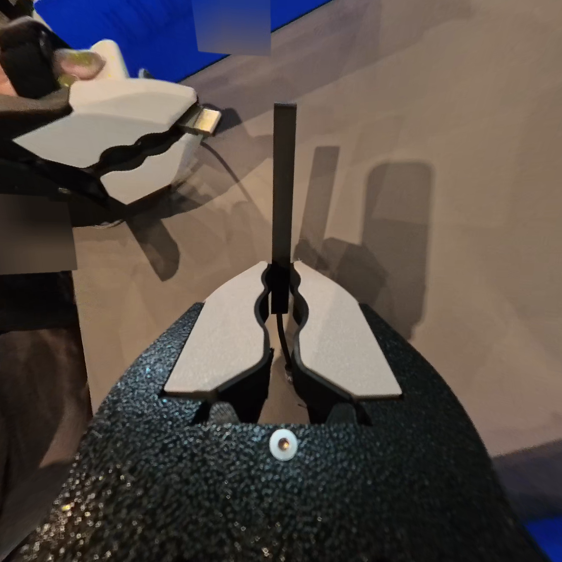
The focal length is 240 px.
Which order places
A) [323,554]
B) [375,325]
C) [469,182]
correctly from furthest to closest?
1. [469,182]
2. [375,325]
3. [323,554]

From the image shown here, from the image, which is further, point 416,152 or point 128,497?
point 416,152

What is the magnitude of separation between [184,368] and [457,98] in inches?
10.36

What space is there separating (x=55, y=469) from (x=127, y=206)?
0.959ft

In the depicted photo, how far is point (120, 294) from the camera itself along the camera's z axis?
10.41 inches

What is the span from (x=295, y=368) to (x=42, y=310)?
0.16 m

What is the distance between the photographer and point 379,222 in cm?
19.3

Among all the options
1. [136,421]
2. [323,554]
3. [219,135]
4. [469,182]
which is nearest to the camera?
[323,554]

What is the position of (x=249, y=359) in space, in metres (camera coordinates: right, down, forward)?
(-0.010, 0.024, 0.072)

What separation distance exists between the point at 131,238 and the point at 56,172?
0.422 feet

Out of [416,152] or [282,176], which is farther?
[416,152]

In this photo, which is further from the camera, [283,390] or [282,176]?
[283,390]

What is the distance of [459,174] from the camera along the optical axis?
0.18 metres

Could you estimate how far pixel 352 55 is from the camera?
0.21 m

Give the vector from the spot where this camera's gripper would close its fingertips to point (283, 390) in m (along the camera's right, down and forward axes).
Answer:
(0.002, 0.104, 0.061)

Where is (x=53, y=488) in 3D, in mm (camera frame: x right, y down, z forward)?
(-248, 226, 257)

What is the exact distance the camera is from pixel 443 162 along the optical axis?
0.18m

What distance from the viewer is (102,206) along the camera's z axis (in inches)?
6.74

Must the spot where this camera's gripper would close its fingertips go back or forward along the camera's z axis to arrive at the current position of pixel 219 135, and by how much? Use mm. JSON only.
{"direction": "forward", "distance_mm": 100}

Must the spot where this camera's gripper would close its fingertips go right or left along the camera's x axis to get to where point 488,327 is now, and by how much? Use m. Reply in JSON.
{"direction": "right", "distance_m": 0.147}

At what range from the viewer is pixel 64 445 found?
0.826 feet

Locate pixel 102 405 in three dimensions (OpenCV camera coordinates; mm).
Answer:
(-46, 32, 60)

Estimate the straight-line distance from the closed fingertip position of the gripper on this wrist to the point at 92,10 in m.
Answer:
0.26

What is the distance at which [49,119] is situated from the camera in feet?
0.37

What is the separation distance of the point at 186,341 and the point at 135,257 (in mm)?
230

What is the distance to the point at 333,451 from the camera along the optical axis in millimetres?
49

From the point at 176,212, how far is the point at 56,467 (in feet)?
0.98
